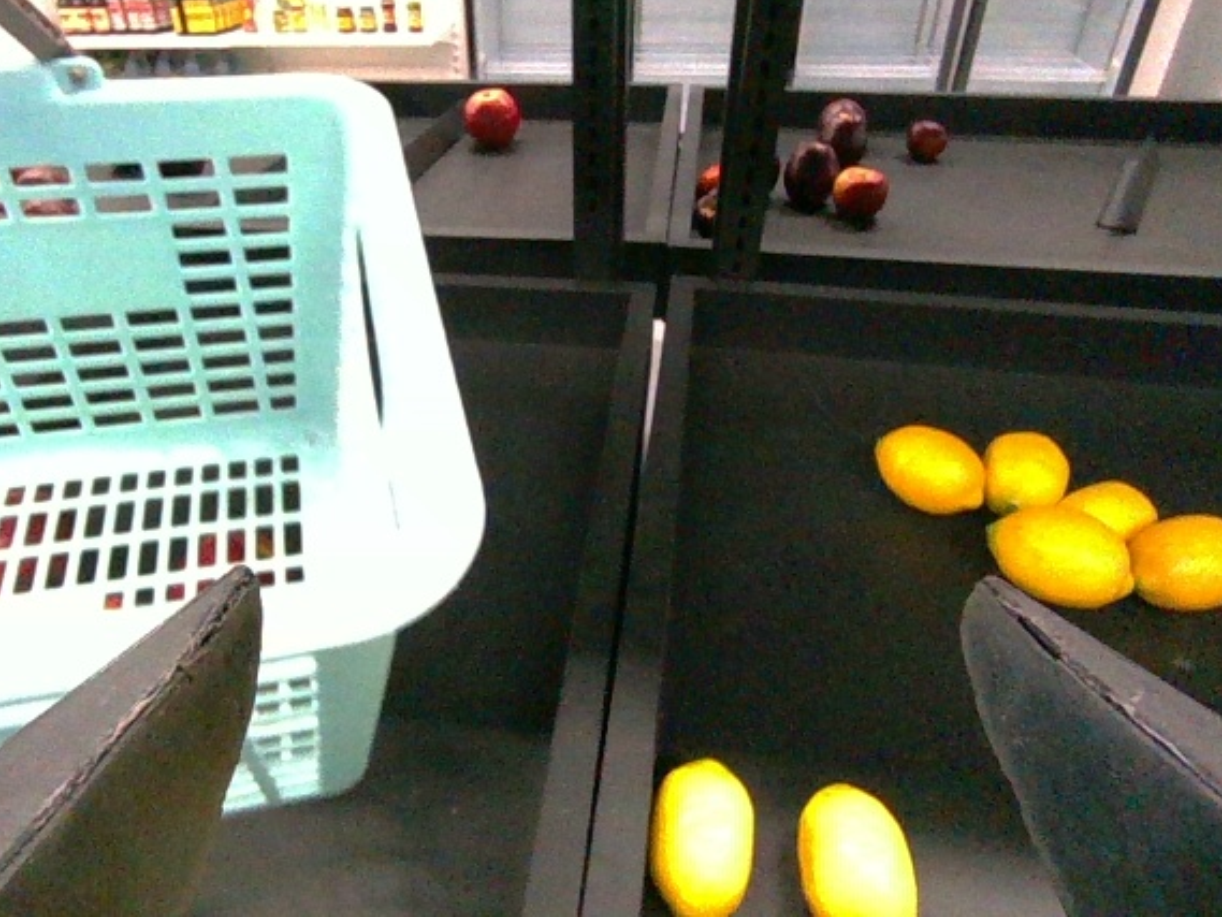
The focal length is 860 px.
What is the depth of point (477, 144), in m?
1.46
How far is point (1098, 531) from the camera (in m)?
0.60
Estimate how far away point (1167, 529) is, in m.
0.60
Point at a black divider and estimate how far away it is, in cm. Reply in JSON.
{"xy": [617, 527], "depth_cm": 60.6}
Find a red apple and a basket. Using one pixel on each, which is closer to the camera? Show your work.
Red apple: at (492, 114), depth ≈ 144.3 cm
Basket: at (110, 421), depth ≈ 46.1 cm
Compare the depths: 46.1 < 144.3
Closer to the camera: basket
